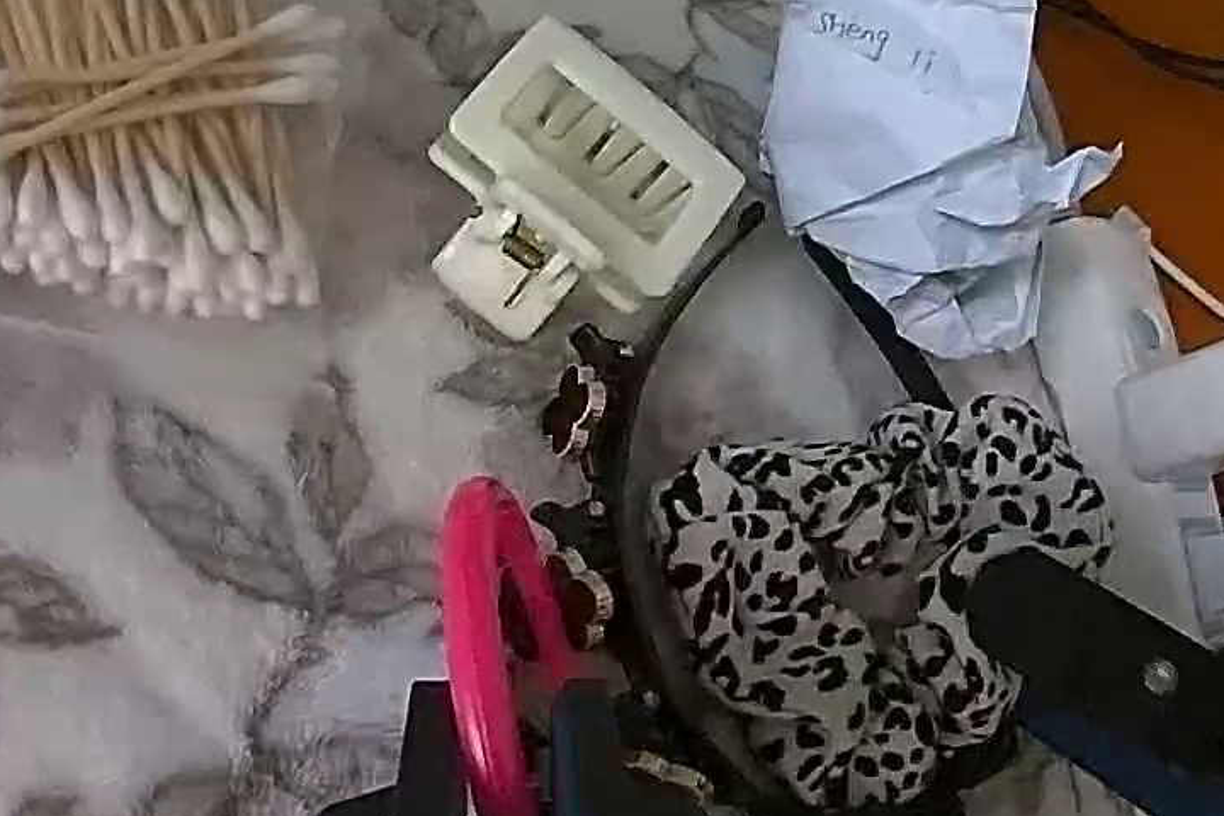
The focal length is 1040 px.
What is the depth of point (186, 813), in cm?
14.0
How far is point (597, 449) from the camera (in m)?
0.186
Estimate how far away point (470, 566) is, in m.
0.125
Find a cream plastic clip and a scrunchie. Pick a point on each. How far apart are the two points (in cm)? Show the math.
Cream plastic clip: pixel (587, 177), depth ≈ 18.5 cm
Scrunchie: pixel (757, 531), depth ≈ 18.4 cm
Difference in the image plane ≈ 7.1 cm
Depth difference = 18.5 - 18.4 = 0.1 cm
Total distance = √(difference in the image plane² + depth difference²) = √(7.1² + 0.1²) = 7.1 cm
